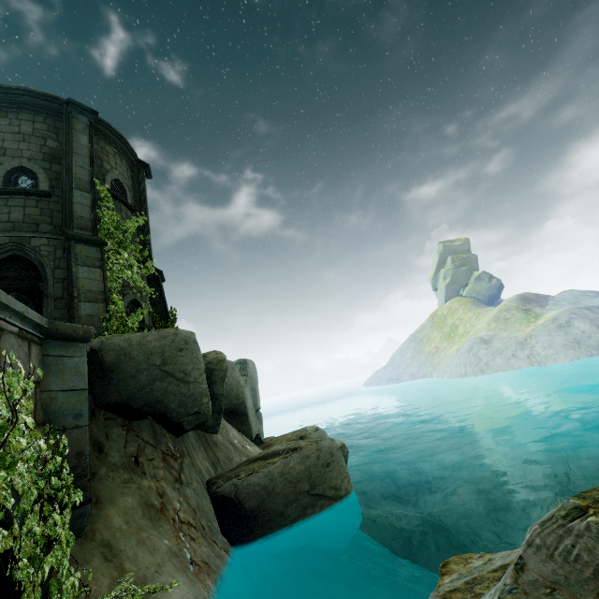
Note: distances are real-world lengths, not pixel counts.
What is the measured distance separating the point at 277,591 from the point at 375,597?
258cm

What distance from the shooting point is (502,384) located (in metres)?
28.8

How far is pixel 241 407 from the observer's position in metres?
13.9

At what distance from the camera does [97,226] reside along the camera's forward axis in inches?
406

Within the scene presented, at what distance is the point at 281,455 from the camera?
26.6ft

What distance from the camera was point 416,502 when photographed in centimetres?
2338

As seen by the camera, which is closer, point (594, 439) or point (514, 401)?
point (594, 439)

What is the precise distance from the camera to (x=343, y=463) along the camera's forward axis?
8.56 meters

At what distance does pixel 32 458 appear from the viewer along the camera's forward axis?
381cm

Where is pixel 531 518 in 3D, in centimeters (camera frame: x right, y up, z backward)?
(1374, -1296, -1777)

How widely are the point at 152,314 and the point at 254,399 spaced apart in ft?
23.8

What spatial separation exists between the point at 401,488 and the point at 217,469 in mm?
22321

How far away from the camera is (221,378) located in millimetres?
9727

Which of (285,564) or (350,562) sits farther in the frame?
(350,562)

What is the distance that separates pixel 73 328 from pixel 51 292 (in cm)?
434

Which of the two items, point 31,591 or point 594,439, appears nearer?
point 31,591

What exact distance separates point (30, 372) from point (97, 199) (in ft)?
28.3

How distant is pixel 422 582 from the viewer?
27.3 feet

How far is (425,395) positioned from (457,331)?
1227 centimetres

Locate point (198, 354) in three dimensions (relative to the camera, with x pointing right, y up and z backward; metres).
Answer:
(-2.78, -1.52, -8.29)

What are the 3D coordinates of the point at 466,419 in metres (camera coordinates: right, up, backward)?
(16.03, -11.54, -28.73)

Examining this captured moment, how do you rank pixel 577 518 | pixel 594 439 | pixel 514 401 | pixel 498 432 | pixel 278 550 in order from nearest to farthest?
pixel 577 518, pixel 278 550, pixel 594 439, pixel 498 432, pixel 514 401

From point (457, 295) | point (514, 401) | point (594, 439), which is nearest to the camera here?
point (594, 439)
